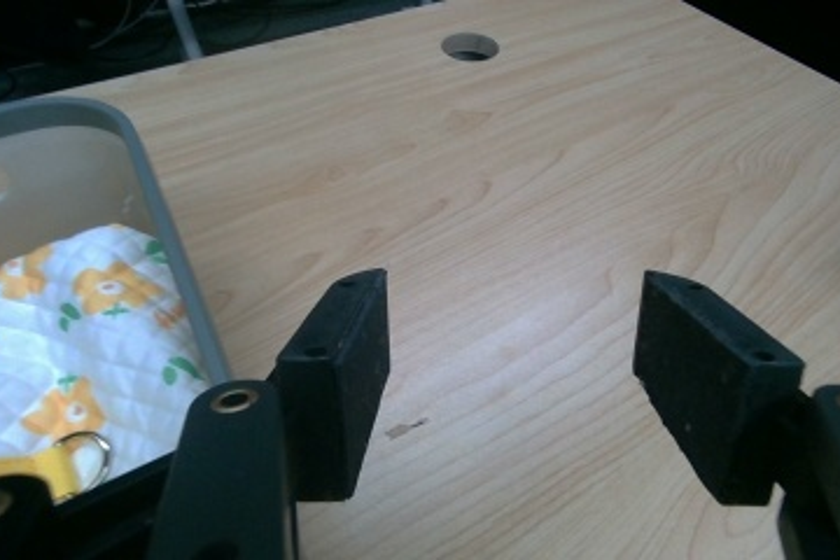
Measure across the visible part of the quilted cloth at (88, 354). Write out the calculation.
Physical size ≈ 8.2 cm
Edges: (88, 232), (88, 430)
Size in the image = 430 - 232 = 198 px
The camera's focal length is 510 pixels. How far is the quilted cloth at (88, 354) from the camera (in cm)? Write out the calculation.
Distance = focal length · physical size / size in the image = 510 · 8.2 / 198 = 21.1 cm
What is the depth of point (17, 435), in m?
0.181
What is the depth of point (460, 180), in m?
0.327
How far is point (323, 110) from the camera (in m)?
0.363
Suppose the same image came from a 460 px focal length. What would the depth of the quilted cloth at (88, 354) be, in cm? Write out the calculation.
Distance = focal length · physical size / size in the image = 460 · 8.2 / 198 = 19.1 cm
